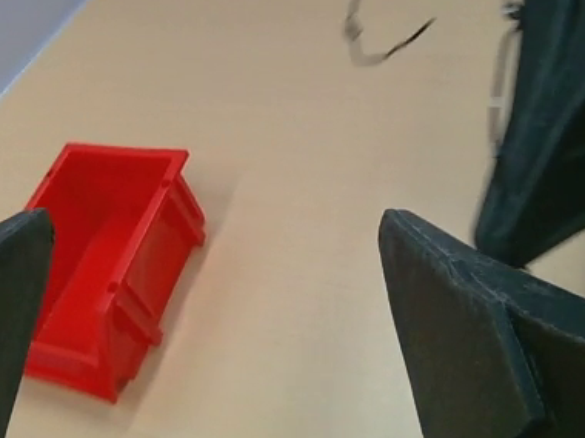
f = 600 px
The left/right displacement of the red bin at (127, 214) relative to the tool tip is 9.2 cm left.
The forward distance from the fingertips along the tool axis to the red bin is 21.3 cm.
